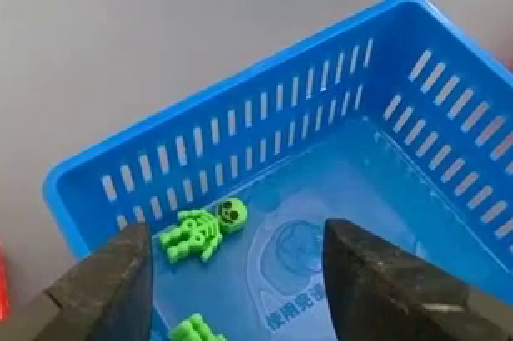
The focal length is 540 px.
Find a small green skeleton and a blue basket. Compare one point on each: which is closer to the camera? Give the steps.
Small green skeleton: at (192, 238), depth ≈ 20.0 cm
Blue basket: at (380, 130), depth ≈ 23.4 cm
Depths: 20.0 < 23.4
Answer: small green skeleton
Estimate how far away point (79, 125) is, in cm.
24.3
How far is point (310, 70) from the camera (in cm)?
19.6
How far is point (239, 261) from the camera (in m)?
0.206
